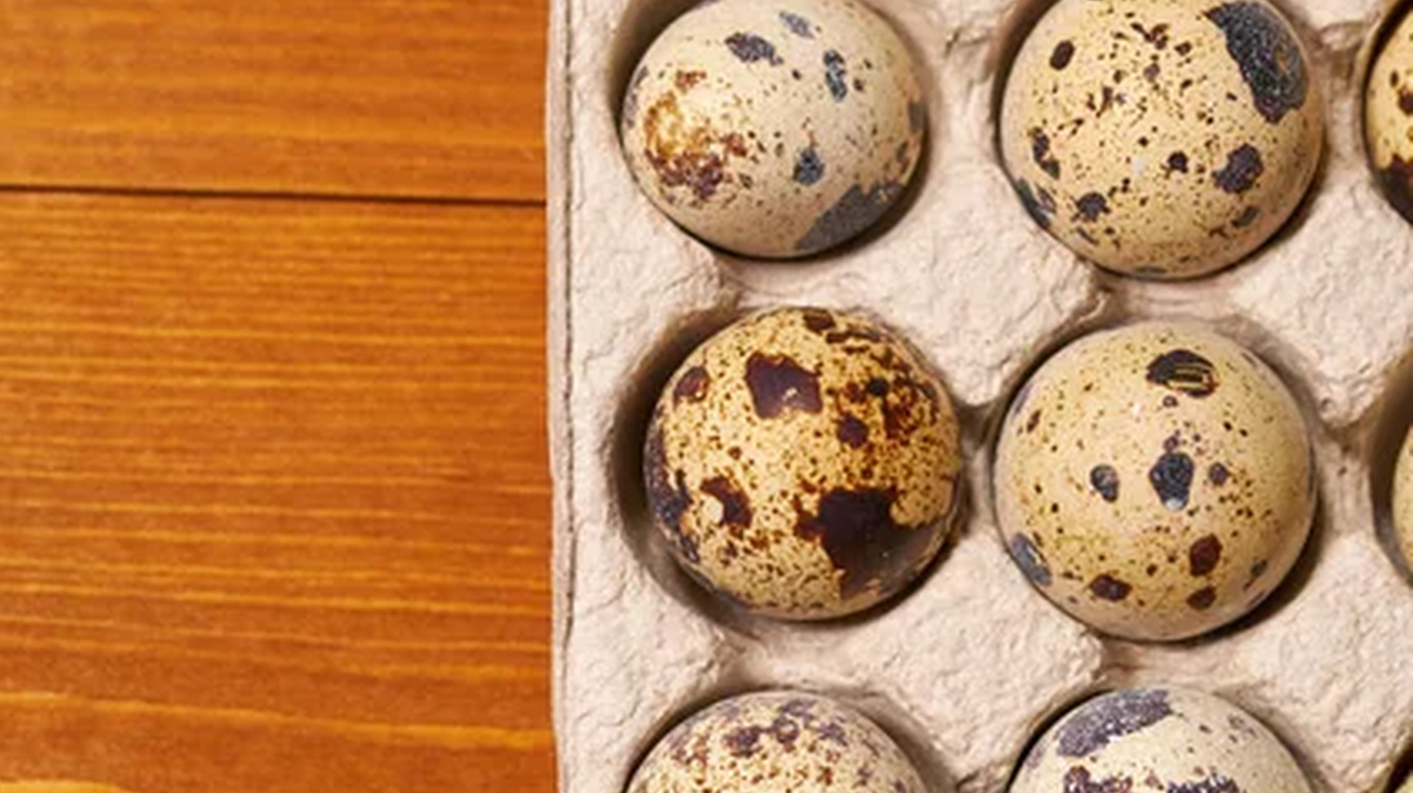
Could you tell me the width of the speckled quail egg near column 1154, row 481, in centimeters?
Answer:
2.6 centimeters.
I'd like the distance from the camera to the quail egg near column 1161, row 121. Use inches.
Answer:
12.9 inches.
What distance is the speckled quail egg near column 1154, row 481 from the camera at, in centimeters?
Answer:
32.4 centimeters.
